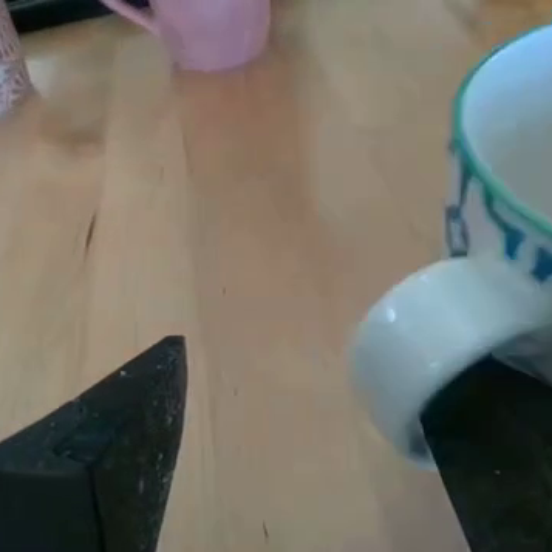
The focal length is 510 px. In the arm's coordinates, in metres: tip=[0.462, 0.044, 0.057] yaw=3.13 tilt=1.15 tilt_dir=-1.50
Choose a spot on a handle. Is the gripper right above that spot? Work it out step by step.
Handle: at (466, 303)
Going straight down, the gripper lands at: (314, 487)
Error right in the image: about 0.028 m
Error up in the image: about -0.014 m, ignoring height (the point only appears above the landing spot because of the viewpoint)
Image right, in the arm's axes = (cos(yaw), sin(yaw)) = (cos(3.13), sin(3.13)) = (-1.000, 0.012)
Image up, in the arm's axes = (-sin(yaw), cos(yaw)) = (-0.012, -1.000)
Move = error right * image right + error up * image up = 0.028 * (-1.000, 0.012) + (-0.014) * (-0.012, -1.000) = (-0.028, 0.014) m
Goal = tip + move = (0.462, 0.044) + (-0.028, 0.014) = (0.434, 0.058) m
Distance to move = sqrt((-0.028)^2 + 0.014^2) = 0.031 m
Lined up (within 0.02 m)? 0.031 >= 0.02, so no
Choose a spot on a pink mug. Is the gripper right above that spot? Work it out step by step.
Pink mug: at (211, 31)
Going straight down, the gripper lands at: (314, 487)
Error right in the image: about -0.035 m
Error up in the image: about 0.272 m
Image right, in the arm's axes = (cos(yaw), sin(yaw)) = (cos(3.13), sin(3.13)) = (-1.000, 0.012)
Image up, in the arm's axes = (-sin(yaw), cos(yaw)) = (-0.012, -1.000)
Move = error right * image right + error up * image up = -0.035 * (-1.000, 0.012) + 0.272 * (-0.012, -1.000) = (0.032, -0.272) m
Goal = tip + move = (0.462, 0.044) + (0.032, -0.272) = (0.494, -0.228) m
Distance to move = sqrt(0.032^2 + (-0.272)^2) = 0.274 m
Lined up (within 0.02 m)? 0.274 >= 0.02, so no
